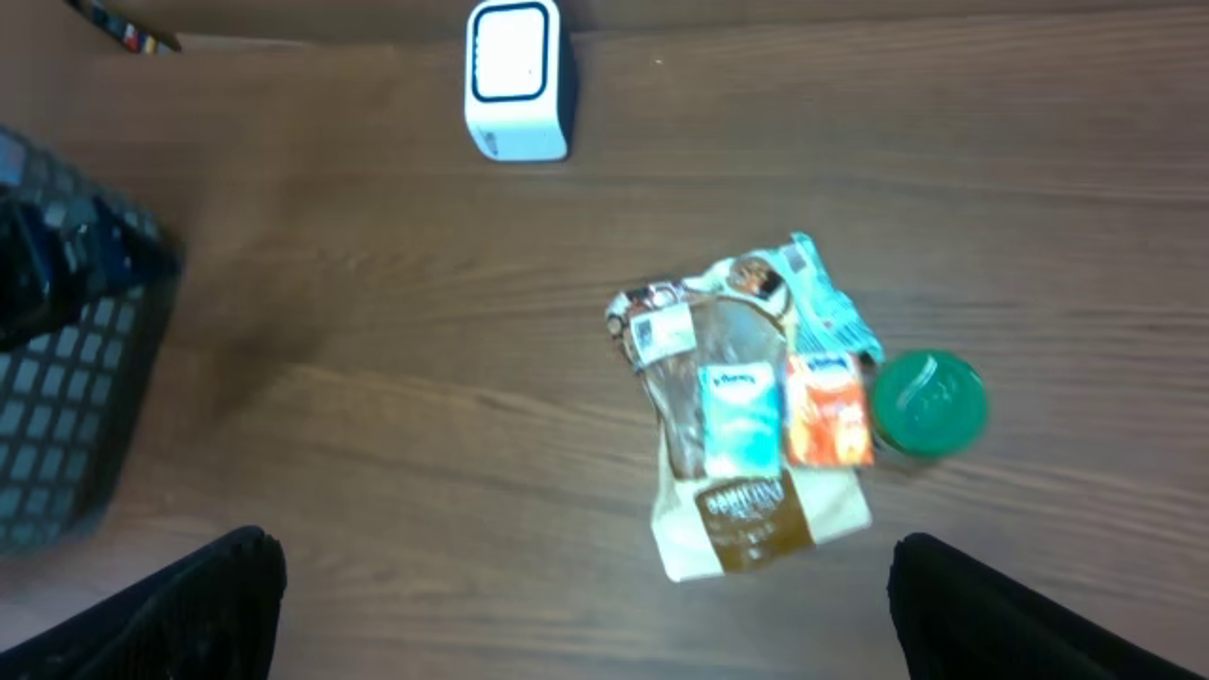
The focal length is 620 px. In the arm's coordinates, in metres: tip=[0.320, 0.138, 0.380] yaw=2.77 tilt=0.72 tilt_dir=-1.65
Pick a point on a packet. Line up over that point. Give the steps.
Packet: pixel (749, 509)
Going straight down, the gripper lands at: (722, 512)
Gap right in the image ≈ 0.018 m
Gap up in the image ≈ 0.003 m
Image right, in the arm's axes = (cos(yaw), sin(yaw)) = (cos(2.77), sin(2.77)) = (-0.932, 0.363)
Image up, in the arm's axes = (-sin(yaw), cos(yaw)) = (-0.363, -0.932)
Move = gap right × image right + gap up × image up = 0.018 × (-0.932, 0.363) + 0.003 × (-0.363, -0.932) = (-0.018, 0.004) m
Target = tip + move = (0.320, 0.138) + (-0.018, 0.004) = (0.302, 0.142) m
Length of the move = √((-0.018)² + 0.004²) = 0.018 m
Lined up already (within 0.02 m)? 0.018 < 0.02, so yes
